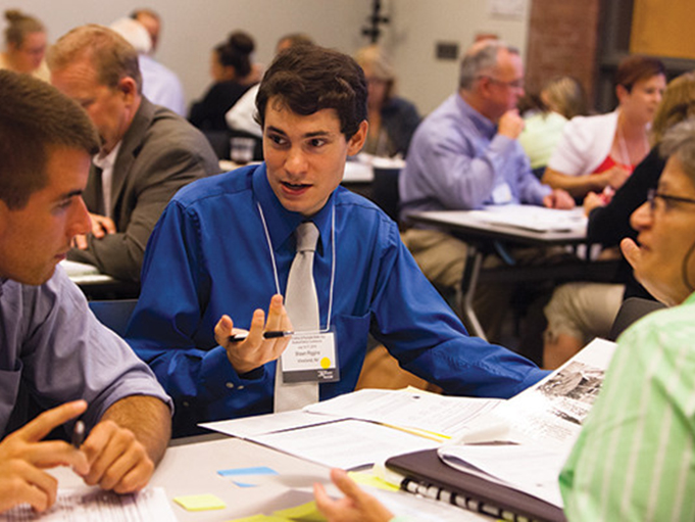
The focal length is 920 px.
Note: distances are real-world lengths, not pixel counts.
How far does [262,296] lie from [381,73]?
18.2 feet

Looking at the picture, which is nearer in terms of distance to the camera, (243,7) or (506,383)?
(506,383)

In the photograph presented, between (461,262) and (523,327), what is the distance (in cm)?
70

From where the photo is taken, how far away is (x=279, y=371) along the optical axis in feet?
6.13

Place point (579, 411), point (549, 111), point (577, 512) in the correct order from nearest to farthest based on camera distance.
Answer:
point (577, 512) < point (579, 411) < point (549, 111)

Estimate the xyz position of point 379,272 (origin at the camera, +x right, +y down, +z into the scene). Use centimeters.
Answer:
(7, 3, 210)

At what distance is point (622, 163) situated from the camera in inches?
201

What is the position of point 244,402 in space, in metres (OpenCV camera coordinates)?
(-0.21, 0.30, 1.91)

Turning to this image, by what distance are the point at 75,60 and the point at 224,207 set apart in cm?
147

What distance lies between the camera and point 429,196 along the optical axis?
4.66m

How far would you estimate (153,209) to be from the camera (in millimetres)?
3082

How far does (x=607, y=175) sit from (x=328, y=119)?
3.29m

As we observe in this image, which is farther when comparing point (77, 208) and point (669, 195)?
point (77, 208)

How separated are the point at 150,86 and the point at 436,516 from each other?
19.1 ft

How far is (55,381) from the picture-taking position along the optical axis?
5.19 ft

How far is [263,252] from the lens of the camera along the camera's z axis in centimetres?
200

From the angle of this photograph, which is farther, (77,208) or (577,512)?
(77,208)

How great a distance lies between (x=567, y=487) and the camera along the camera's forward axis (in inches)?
38.4

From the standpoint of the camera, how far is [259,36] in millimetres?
9890

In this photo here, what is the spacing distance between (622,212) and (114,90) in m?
2.06

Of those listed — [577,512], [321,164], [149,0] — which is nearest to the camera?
[577,512]

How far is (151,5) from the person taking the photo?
9208mm

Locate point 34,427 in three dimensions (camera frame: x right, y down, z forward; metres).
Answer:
(-0.42, 0.22, 1.22)
